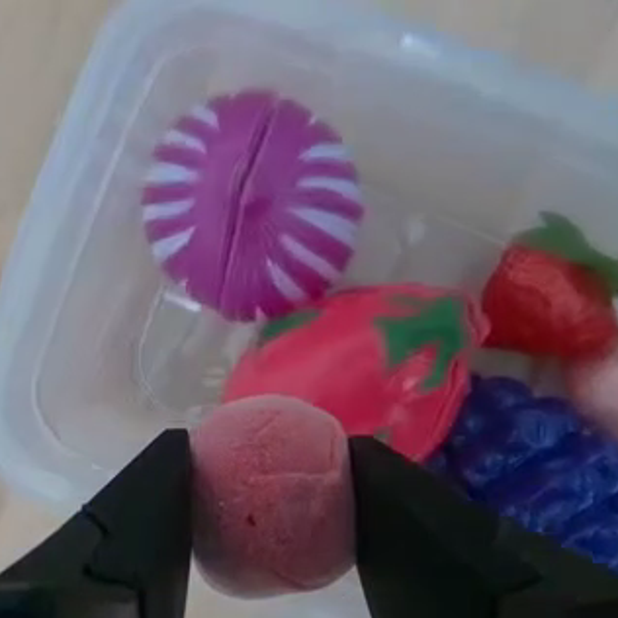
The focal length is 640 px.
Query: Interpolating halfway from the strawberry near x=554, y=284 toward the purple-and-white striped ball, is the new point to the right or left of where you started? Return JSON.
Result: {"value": "left"}
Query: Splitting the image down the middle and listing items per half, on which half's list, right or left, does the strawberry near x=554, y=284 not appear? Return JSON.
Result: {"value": "left"}
